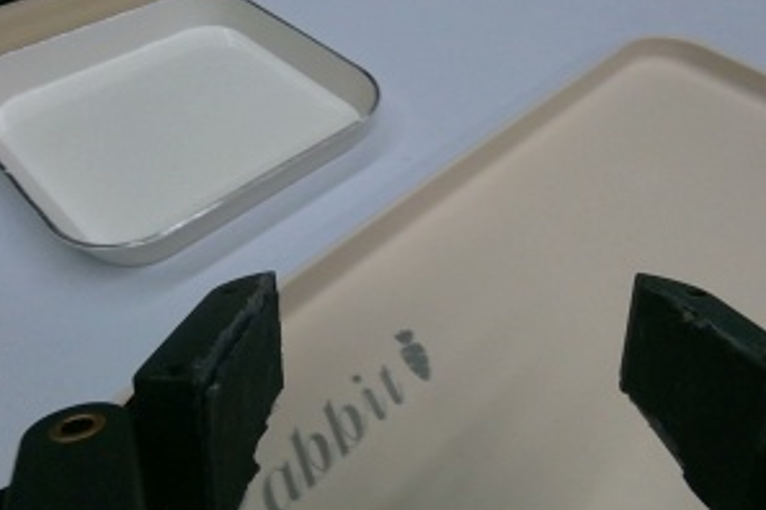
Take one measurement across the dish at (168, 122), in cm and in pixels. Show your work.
Real size ≈ 15.5 cm
Edges: (22, 191), (296, 27)
Apparent size = sqrt((296 - 22)^2 + (191 - 27)^2) = 319 px
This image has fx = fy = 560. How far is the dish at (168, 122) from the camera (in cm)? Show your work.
Distance = focal length * real size / apparent size = 560 * 15.5 / 319 = 27.2 cm
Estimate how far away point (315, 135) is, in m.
0.274
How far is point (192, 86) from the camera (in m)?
0.294
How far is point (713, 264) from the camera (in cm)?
23.1
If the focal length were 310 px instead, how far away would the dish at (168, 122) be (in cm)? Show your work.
Distance = focal length * real size / apparent size = 310 * 15.5 / 319 = 15.1 cm
